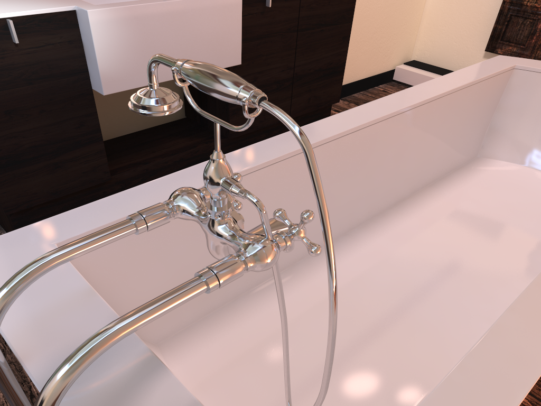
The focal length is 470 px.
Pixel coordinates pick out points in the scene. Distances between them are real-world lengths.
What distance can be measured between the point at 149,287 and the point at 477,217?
46.0 inches

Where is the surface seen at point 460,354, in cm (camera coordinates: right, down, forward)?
(47, 33, 115)

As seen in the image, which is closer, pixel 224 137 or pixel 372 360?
pixel 372 360

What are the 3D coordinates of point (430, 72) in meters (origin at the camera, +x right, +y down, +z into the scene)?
(1.21, -1.13, 3.54)

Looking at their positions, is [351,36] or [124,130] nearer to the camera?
[124,130]

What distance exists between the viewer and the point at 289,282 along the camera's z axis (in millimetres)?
1327

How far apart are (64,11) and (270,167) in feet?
2.94

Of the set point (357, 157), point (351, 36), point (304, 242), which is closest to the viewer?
point (304, 242)

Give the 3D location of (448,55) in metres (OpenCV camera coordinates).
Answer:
(1.35, -1.25, 3.54)

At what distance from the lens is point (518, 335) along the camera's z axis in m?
0.71

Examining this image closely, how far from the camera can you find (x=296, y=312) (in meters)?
1.24

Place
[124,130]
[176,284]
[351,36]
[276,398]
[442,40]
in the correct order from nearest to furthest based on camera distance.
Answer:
[276,398] → [176,284] → [124,130] → [351,36] → [442,40]

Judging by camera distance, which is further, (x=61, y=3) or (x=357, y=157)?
(x=61, y=3)

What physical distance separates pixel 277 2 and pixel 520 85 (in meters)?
1.07

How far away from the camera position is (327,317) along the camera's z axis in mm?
1228

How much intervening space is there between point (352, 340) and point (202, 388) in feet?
1.27

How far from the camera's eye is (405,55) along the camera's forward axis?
12.1 feet

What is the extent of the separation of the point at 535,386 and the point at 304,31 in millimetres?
1753

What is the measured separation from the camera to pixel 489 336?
706mm

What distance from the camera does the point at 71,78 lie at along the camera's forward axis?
62.2 inches

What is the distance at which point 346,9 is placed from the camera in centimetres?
237

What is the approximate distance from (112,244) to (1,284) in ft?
0.72

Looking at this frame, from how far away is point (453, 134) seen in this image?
1.80m
